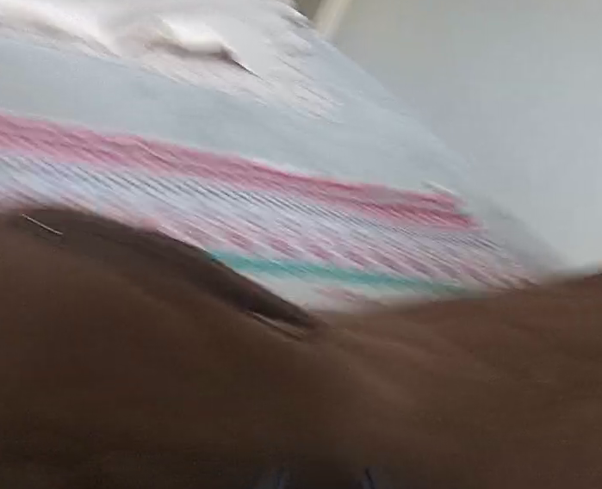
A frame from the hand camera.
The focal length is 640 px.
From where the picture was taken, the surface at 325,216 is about 425 mm away.
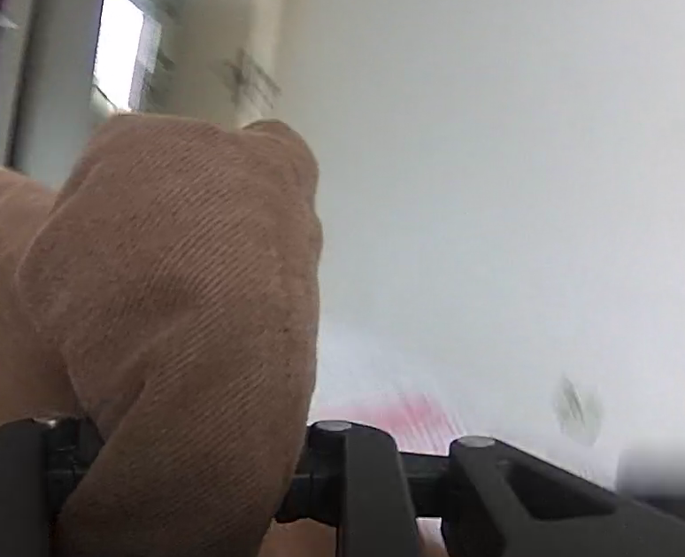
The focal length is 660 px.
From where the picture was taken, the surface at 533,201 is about 1439 mm away.
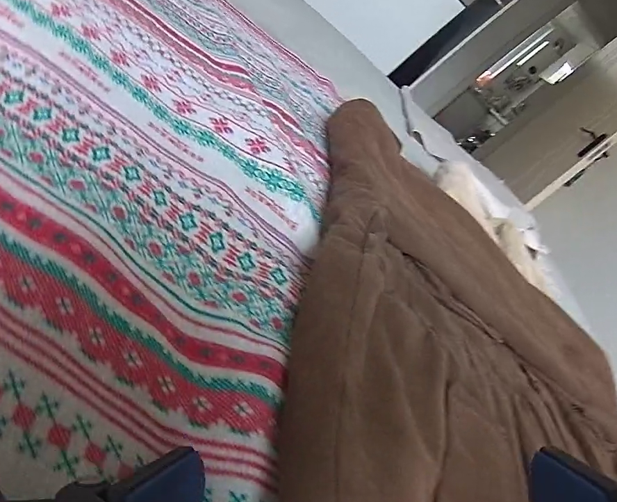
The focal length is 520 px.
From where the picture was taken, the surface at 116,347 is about 166 mm away.
